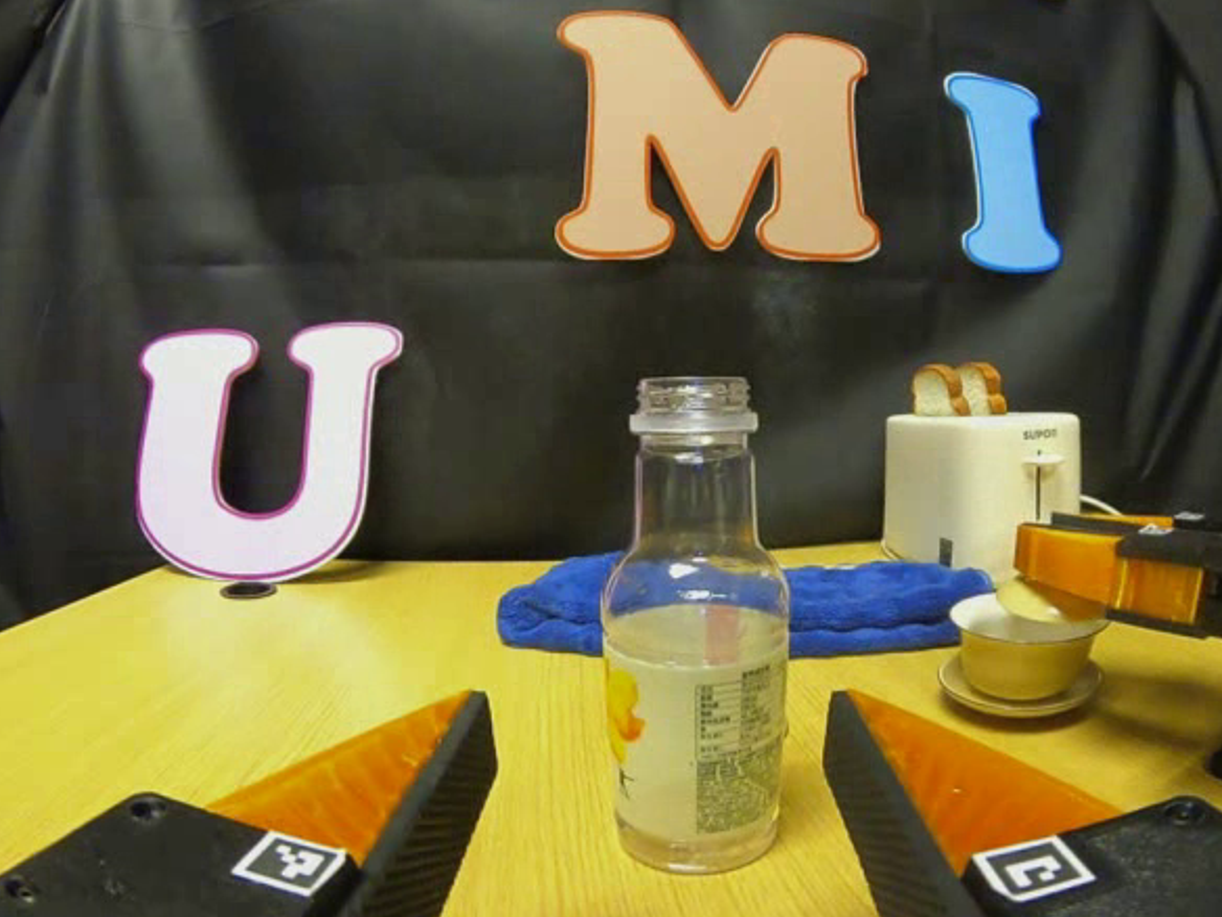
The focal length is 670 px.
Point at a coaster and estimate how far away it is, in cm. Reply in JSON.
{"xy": [1074, 696], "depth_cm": 25.9}
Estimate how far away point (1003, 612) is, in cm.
29.9
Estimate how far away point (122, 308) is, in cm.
55.9
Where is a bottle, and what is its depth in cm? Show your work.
Pixel: (693, 591)
Edge pixels: (601, 624), (787, 624)
Span in pixels = 787 − 601 = 186 px
Real span ≈ 5.3 cm
Distance from the camera = focal length × real span ÷ span in pixels = 670 × 5.3 ÷ 186 = 19.1 cm
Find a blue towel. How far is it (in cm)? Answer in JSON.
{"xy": [869, 606], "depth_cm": 40.1}
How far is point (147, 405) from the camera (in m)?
0.569
